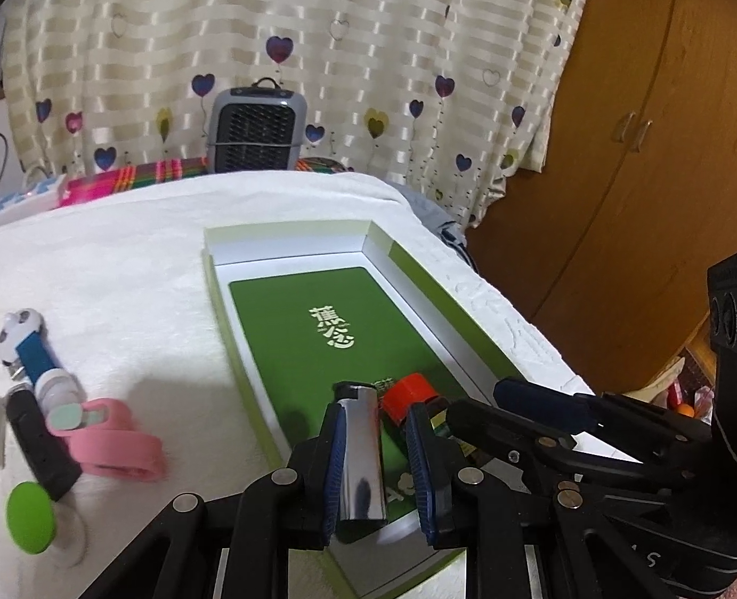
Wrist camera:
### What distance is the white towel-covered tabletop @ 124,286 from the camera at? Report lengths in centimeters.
around 19.9 centimeters

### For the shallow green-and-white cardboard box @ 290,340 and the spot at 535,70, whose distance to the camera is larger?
the spot at 535,70

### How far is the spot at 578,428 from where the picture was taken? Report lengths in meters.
around 0.132 meters

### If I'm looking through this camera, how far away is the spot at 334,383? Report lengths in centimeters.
around 18.1 centimeters

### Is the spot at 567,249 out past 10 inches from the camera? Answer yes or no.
yes

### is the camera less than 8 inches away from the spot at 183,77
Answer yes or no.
no

